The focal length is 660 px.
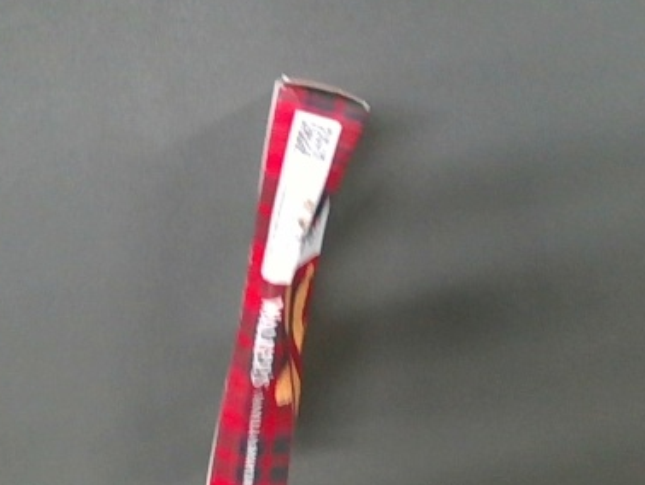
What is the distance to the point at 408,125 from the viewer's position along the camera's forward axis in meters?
0.38

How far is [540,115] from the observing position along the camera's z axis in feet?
1.27

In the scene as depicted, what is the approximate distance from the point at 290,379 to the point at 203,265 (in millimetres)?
111

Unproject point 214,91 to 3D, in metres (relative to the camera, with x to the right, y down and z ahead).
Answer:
(-0.061, -0.084, 0.374)

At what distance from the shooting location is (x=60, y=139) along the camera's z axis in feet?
1.23

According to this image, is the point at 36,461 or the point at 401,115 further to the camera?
the point at 36,461

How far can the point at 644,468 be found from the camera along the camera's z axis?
0.44 meters

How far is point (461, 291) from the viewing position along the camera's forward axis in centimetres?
40.7

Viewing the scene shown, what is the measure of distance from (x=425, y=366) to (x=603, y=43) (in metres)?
0.21

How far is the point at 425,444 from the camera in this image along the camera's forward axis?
428 millimetres

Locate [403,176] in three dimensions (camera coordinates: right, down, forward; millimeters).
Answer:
(46, -37, 390)

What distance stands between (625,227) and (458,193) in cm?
10.3

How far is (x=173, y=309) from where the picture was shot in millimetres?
400

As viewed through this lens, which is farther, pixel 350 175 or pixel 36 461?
pixel 36 461

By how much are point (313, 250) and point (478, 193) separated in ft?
0.39

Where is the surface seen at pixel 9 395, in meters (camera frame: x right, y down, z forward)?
(-0.201, 0.098, 0.406)

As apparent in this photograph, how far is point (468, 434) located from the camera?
428 mm

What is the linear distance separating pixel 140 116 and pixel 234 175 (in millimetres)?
62

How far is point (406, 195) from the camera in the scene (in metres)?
0.39

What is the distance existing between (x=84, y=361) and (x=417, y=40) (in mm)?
275
